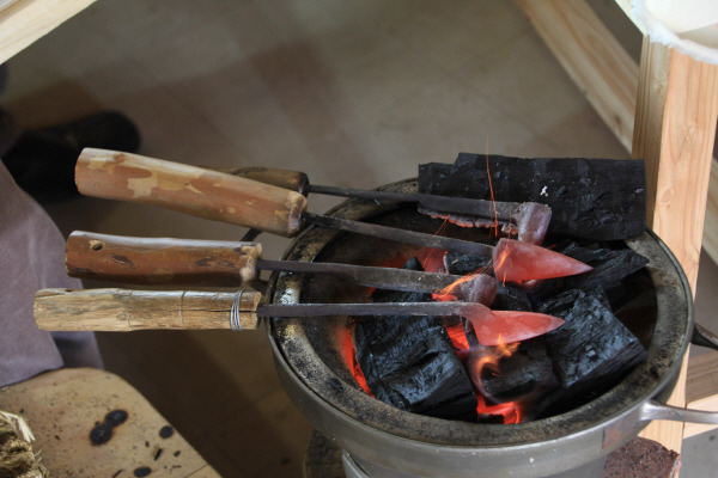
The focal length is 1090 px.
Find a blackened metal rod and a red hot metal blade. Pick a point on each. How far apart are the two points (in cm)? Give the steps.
Blackened metal rod: at (400, 234), depth ≈ 73.5 cm
Red hot metal blade: at (531, 262), depth ≈ 70.0 cm
Offset across the image ≈ 8.5 cm
Depth offset = 73.5 - 70.0 = 3.5 cm
Straight-line distance = √(offset across the image² + depth offset²) = √(8.5² + 3.5²) = 9.2 cm
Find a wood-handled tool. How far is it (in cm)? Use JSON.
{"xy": [250, 311], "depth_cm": 67.5}
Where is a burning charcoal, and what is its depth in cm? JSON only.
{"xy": [553, 187], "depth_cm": 74.2}
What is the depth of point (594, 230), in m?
0.728
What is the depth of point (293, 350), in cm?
67.6
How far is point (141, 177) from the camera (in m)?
0.746
